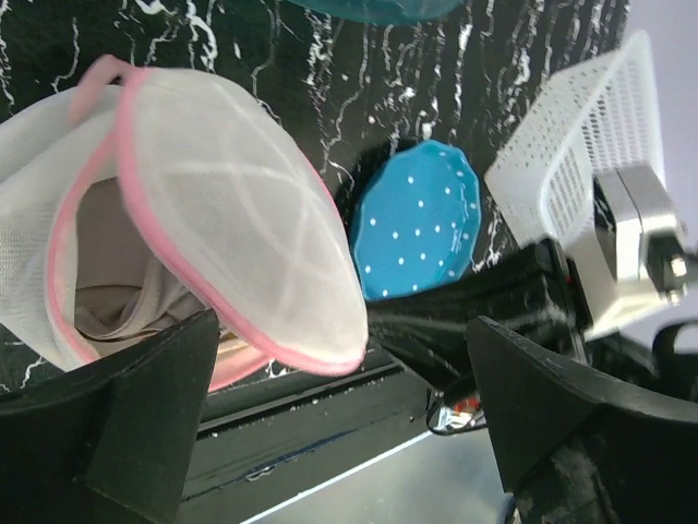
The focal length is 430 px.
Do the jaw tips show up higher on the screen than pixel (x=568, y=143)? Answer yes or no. No.
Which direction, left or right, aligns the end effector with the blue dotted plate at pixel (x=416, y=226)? To reach the blue dotted plate at pixel (x=416, y=226), the hand has to go right.
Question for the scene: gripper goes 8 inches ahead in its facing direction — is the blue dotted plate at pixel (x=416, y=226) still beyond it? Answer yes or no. yes
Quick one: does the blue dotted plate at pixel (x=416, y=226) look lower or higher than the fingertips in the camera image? The blue dotted plate at pixel (x=416, y=226) is higher in the camera image.
